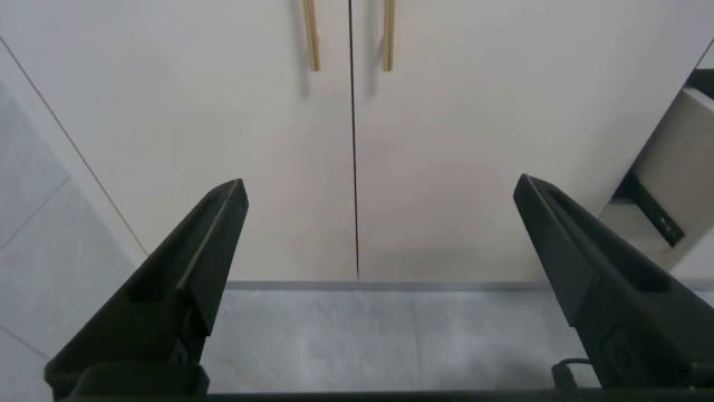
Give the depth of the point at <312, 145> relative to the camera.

43.4 centimeters.

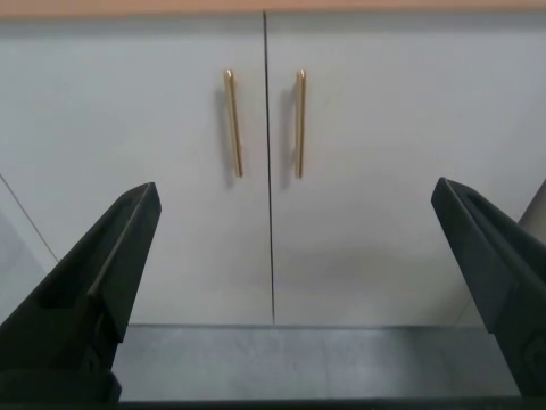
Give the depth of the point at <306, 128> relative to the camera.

41.7 centimeters.

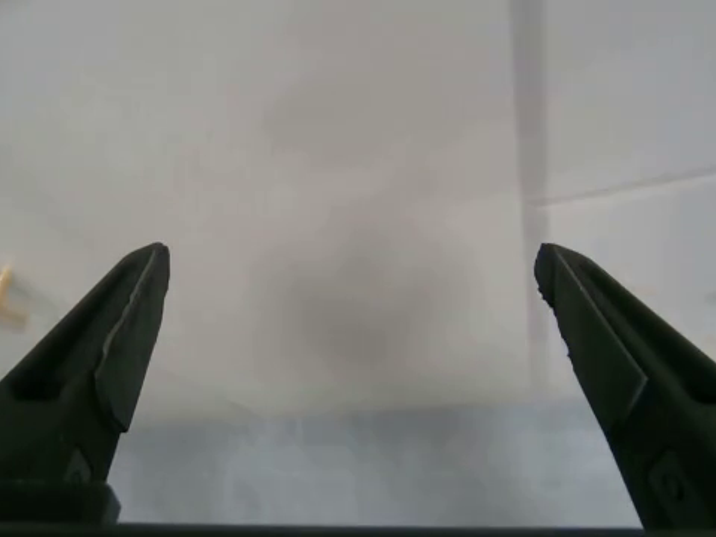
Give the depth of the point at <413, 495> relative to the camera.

67.4 centimeters.

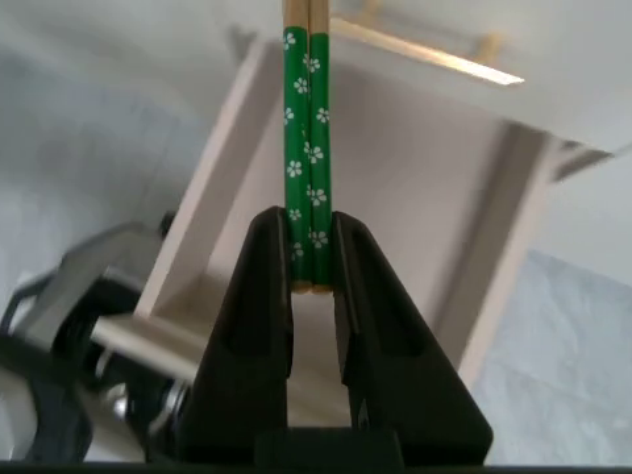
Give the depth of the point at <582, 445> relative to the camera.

92.3 centimeters.

